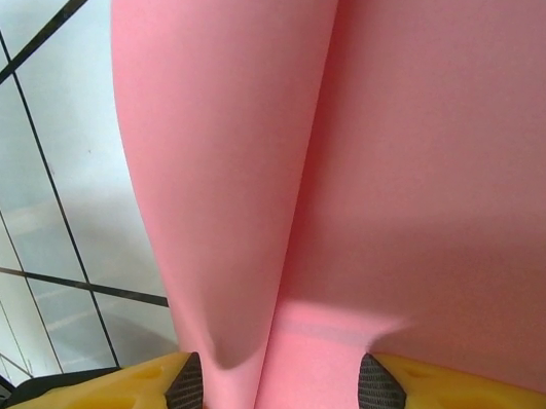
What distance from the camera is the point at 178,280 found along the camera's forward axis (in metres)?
0.123

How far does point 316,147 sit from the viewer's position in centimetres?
8.3

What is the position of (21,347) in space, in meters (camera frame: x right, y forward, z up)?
(-0.210, 0.333, -0.120)

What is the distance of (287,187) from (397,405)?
0.160 feet

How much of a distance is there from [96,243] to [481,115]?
0.501 feet

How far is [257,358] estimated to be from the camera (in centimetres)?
11.4

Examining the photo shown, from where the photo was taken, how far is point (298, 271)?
96 mm

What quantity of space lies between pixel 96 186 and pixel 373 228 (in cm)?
11.4

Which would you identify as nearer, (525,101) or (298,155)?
(525,101)

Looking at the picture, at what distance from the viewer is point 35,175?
7.49 inches

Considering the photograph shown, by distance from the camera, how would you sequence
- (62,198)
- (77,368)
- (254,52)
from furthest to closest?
1. (77,368)
2. (62,198)
3. (254,52)

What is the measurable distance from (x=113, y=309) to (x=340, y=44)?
152mm

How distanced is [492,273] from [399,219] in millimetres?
18

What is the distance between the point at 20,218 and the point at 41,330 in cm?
9.1

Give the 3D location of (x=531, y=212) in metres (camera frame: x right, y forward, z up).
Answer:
(0.039, 0.061, -0.001)

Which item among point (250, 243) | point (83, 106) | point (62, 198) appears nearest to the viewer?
point (250, 243)

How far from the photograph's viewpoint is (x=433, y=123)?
2.61 inches

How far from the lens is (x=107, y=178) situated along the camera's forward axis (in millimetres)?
145

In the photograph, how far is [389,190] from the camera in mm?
75

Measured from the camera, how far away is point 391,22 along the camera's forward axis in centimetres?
6.6

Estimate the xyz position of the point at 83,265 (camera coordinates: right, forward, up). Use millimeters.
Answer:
(-86, 184, -28)

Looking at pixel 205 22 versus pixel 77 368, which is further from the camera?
pixel 77 368
